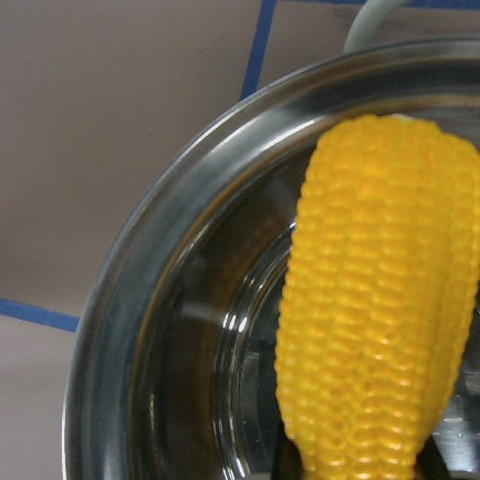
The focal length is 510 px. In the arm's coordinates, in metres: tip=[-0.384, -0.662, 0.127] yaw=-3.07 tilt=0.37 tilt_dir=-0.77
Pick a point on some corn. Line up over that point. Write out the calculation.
Corn: at (377, 304)
Spot straight below the gripper: (350, 450)
Gap right in the picture ≈ 0.015 m
Gap up in the picture ≈ 0.042 m
Picture right, in the arm's axes = (cos(yaw), sin(yaw)) = (cos(-3.07), sin(-3.07)) = (-0.997, -0.072)
Picture up, in the arm's axes = (-sin(yaw), cos(yaw)) = (0.072, -0.997)
Move = gap right × picture right + gap up × picture up = 0.015 × (-0.997, -0.072) + 0.042 × (0.072, -0.997) = (-0.012, -0.043) m
Goal = tip + move = (-0.384, -0.662) + (-0.012, -0.043) = (-0.396, -0.705) m
Length of the move = √((-0.012)² + (-0.043)²) = 0.045 m
Lined up already (within 0.02 m)? 0.045 ≥ 0.02, so no
